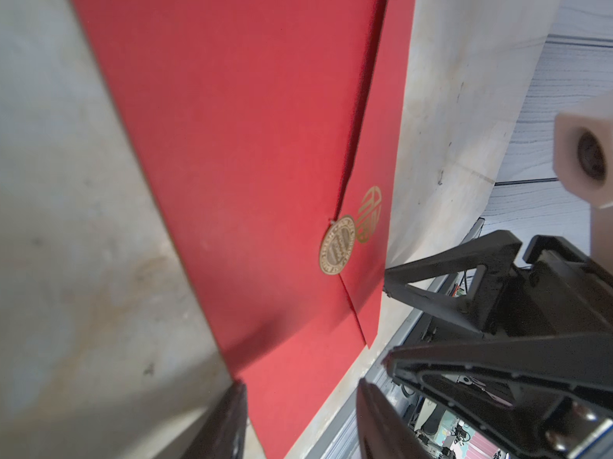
**Question:** With a dark bar growing down from the image's top, would the red envelope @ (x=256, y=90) stay uncovered longer than the gold emblem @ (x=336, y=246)?
**Answer:** No

**Question:** Using top-left origin pixel coordinates, which of the gold emblem or the red envelope has the minimum vertical coordinate?
**Answer:** The red envelope

**Question:** Suppose the gold emblem and the red envelope traded spots. Would the gold emblem then be nearer the camera than the red envelope?
**Answer:** Yes

